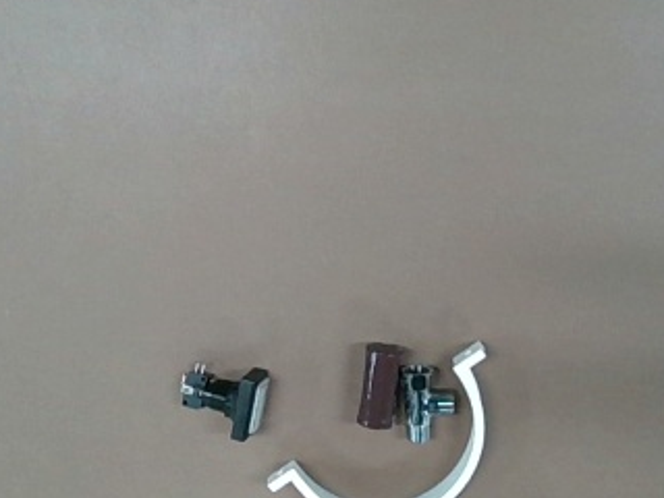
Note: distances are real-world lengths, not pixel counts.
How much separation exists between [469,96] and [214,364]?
0.283m

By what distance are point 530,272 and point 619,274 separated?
6.7 cm

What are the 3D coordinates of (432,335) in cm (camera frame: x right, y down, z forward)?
(7.8, 6.7, 61.8)

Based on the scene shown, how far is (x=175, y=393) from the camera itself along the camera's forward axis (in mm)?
639

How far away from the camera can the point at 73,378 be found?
2.107 ft

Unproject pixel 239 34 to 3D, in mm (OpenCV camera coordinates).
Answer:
(-67, -157, 594)

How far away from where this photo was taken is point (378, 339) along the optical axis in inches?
24.45

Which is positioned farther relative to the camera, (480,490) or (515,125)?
(480,490)

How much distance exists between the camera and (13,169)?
2.034ft

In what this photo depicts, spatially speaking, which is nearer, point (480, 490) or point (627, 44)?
point (627, 44)

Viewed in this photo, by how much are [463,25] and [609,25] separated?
0.340 feet

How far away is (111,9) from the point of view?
0.597 m

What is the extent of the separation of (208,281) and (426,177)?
0.184m

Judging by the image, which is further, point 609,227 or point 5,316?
point 5,316

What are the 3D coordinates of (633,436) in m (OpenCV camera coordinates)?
(0.237, 0.147, 0.620)

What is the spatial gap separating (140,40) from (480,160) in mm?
266

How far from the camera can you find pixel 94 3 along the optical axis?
0.598m

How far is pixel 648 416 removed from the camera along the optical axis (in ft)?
2.024

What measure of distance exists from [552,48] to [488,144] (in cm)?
8.1

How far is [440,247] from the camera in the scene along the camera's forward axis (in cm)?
60.8

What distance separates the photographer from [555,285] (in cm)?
60.6
